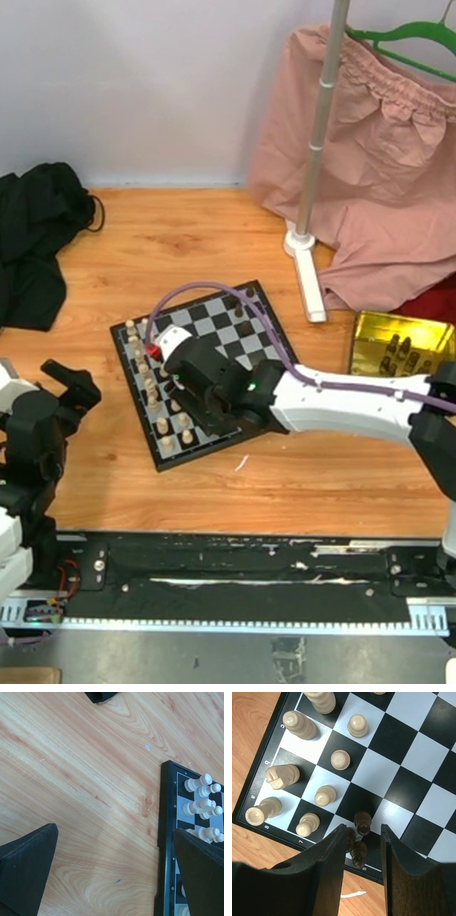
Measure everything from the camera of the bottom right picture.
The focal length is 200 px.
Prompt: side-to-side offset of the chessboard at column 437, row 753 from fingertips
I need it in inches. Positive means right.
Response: +2.4

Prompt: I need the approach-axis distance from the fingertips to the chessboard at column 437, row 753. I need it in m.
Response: 0.062

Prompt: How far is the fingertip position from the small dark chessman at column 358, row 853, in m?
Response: 0.028

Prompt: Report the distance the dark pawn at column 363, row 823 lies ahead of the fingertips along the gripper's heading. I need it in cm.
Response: 0.7

